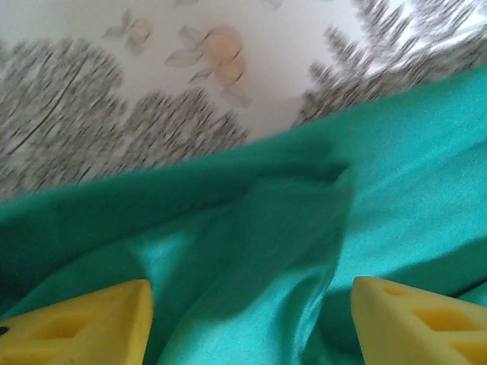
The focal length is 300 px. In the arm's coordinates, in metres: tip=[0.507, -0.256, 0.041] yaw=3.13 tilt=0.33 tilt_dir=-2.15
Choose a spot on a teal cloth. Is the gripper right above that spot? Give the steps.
Teal cloth: pixel (251, 239)
Spot straight below the gripper: (251, 291)
Offset right in the picture ≈ 0.001 m
Offset up in the picture ≈ 0.016 m
Picture right, in the arm's axes = (cos(yaw), sin(yaw)) = (cos(3.13), sin(3.13)) = (-1.000, 0.012)
Picture up, in the arm's axes = (-sin(yaw), cos(yaw)) = (-0.012, -1.000)
Move = offset right × picture right + offset up × picture up = 0.001 × (-1.000, 0.012) + 0.016 × (-0.012, -1.000) = (-0.001, -0.016) m
New position = tip + move = (0.507, -0.256) + (-0.001, -0.016) = (0.506, -0.272) m
Distance to move = √((-0.001)² + (-0.016)²) = 0.016 m
Lined up (within 0.02 m)? 0.016 < 0.02, so yes
